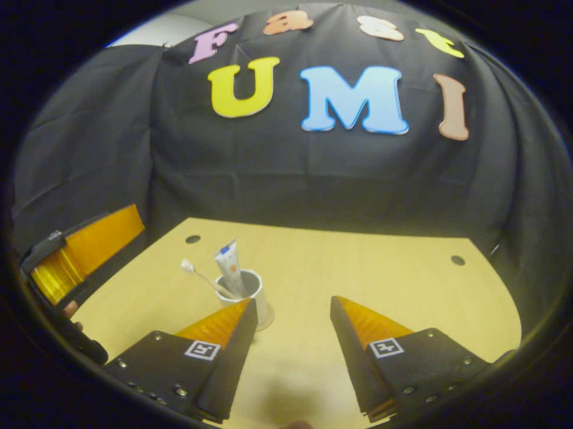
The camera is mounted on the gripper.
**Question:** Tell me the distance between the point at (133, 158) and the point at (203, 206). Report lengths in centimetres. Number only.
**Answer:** 51.5

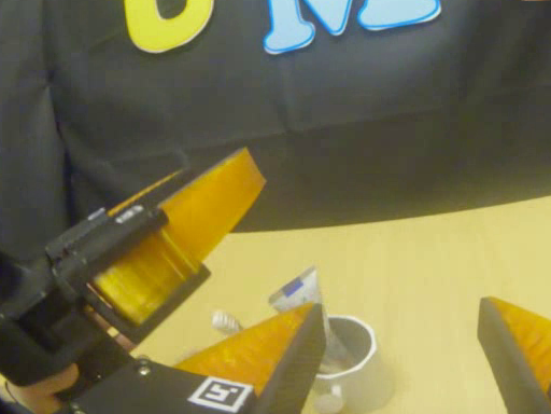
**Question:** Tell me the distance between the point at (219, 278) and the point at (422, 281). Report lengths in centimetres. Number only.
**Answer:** 40.4

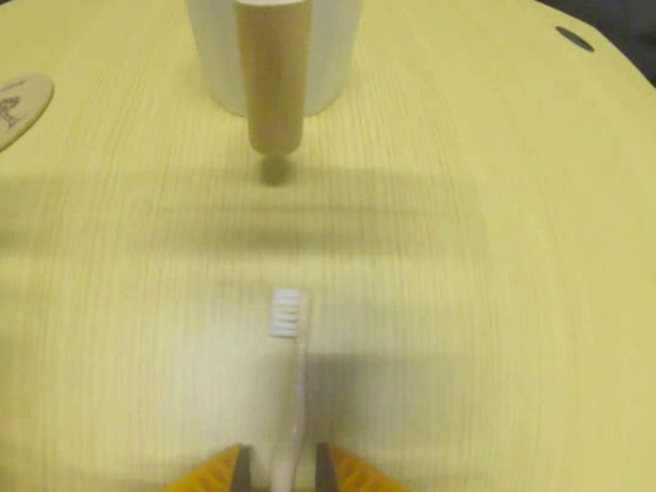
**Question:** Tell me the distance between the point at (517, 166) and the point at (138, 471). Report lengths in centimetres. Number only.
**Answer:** 27.0

